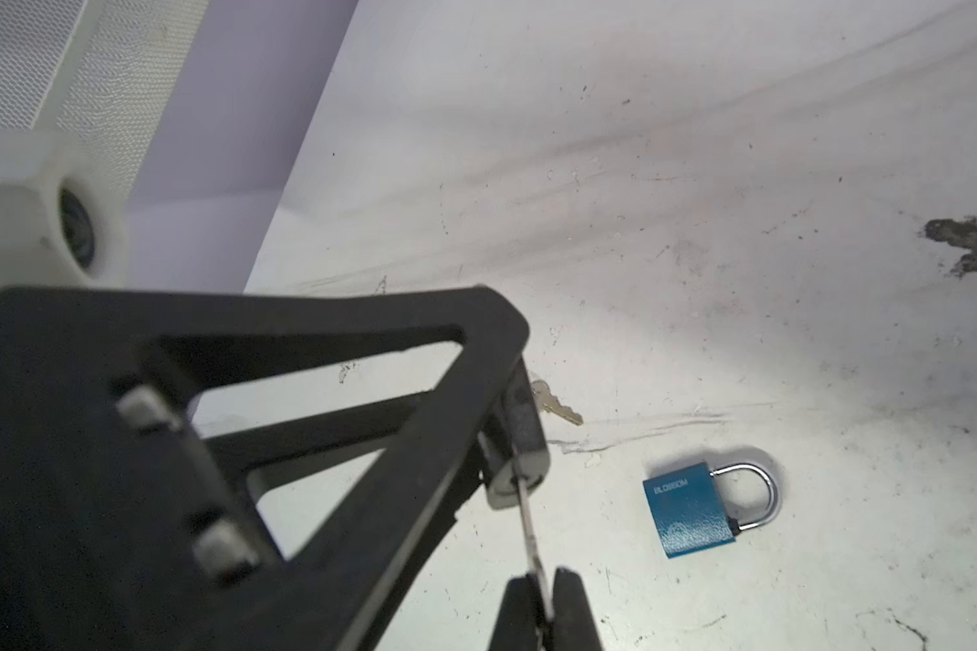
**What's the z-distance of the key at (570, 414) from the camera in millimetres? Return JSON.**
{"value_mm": 271}

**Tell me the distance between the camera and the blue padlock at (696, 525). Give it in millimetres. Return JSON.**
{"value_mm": 217}

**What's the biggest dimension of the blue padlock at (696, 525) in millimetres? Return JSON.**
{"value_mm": 62}

